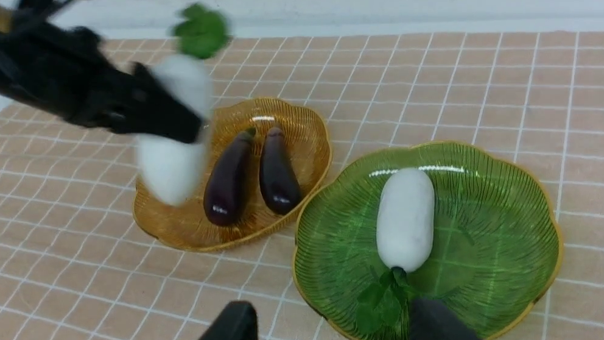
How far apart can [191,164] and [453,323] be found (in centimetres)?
39.8

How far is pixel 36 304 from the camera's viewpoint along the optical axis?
646 millimetres

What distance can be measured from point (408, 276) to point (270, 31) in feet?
1.791

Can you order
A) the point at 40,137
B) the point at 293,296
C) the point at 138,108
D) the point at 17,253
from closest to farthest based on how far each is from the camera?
the point at 138,108
the point at 293,296
the point at 17,253
the point at 40,137

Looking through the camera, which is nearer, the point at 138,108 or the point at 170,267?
the point at 138,108

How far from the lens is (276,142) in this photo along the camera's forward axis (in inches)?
26.52

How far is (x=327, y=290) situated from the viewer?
1.694 feet

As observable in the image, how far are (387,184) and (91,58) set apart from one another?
0.302 meters

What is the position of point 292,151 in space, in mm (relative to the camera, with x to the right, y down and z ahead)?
(-12, -23, 684)

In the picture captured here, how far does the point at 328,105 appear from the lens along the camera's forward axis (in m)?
0.749

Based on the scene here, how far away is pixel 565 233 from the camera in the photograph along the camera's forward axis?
510mm

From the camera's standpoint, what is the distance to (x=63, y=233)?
725 mm

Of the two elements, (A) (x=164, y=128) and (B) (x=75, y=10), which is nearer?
(A) (x=164, y=128)

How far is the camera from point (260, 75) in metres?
0.847

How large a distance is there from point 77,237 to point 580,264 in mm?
581

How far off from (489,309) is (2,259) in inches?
23.75

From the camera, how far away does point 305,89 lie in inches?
31.15

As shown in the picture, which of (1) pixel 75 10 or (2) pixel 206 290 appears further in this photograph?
(1) pixel 75 10

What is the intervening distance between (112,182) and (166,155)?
1.131 ft

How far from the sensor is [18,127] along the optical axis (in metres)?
0.955

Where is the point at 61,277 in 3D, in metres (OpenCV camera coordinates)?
(-0.288, 0.129, 0.665)

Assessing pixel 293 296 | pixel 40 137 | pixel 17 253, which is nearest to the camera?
pixel 293 296

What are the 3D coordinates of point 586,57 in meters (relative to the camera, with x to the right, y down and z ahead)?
(0.344, -0.136, 0.673)
